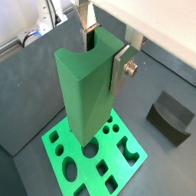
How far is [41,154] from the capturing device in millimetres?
390

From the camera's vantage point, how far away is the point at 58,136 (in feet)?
1.291

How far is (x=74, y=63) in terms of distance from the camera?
0.386 ft

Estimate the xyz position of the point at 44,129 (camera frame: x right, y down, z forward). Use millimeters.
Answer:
(-182, 83, 428)

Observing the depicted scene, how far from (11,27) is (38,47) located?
9.92 inches

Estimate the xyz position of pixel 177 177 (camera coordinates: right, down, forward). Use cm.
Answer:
(24.6, 17.6, 35.5)

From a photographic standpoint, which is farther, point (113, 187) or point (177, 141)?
point (177, 141)

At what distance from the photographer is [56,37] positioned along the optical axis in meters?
0.668

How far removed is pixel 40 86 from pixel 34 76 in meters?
0.062

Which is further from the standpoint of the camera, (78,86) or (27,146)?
(27,146)

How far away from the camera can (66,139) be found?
360mm

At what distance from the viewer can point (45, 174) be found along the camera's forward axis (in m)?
0.362

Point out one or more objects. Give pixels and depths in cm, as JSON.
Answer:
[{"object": "green bar", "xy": [86, 93], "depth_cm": 12.7}]

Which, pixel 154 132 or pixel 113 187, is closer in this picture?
pixel 113 187

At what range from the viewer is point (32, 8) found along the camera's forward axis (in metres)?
0.757

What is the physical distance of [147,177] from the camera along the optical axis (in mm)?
357

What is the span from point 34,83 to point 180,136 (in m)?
0.561

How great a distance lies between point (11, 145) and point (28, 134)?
55 millimetres
